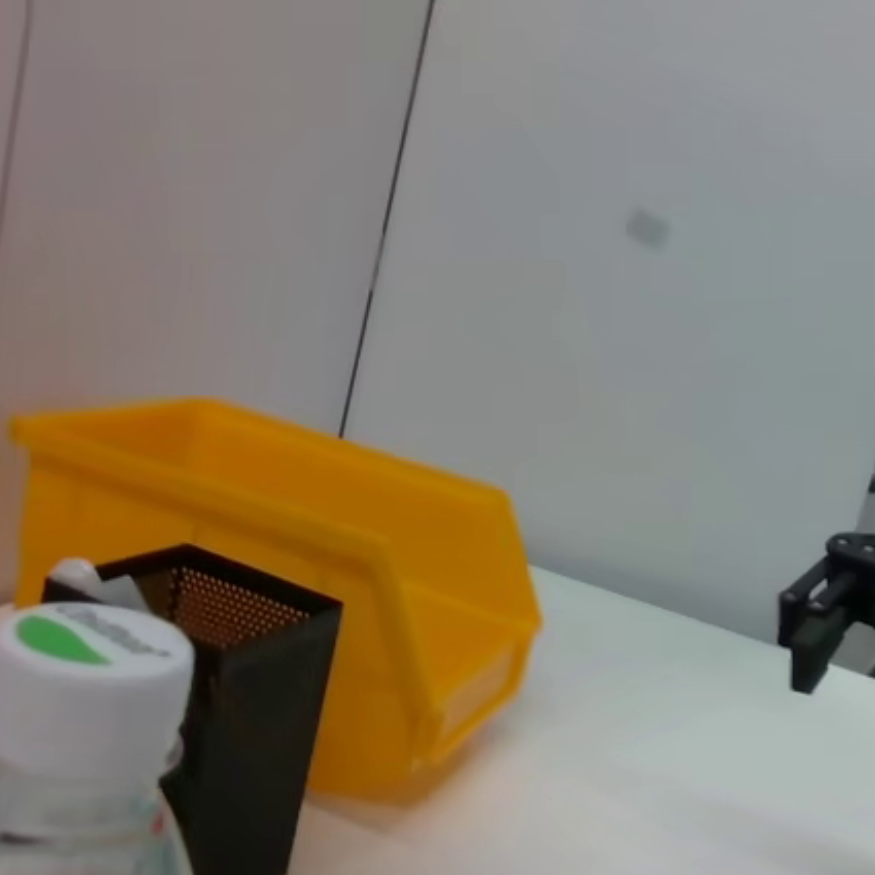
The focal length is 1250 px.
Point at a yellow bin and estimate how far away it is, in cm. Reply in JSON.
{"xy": [429, 678], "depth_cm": 49.1}
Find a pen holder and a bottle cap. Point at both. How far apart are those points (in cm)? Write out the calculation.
Pen holder: at (241, 731), depth ≈ 40.5 cm
Bottle cap: at (85, 698), depth ≈ 18.9 cm
Difference in the image plane ≈ 5.4 cm
Depth difference = 40.5 - 18.9 = 21.6 cm
Total distance = √(difference in the image plane² + depth difference²) = √(5.4² + 21.6²) = 22.3 cm
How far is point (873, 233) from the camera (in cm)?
86.6
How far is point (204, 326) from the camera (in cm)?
74.8
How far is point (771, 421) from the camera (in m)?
0.91
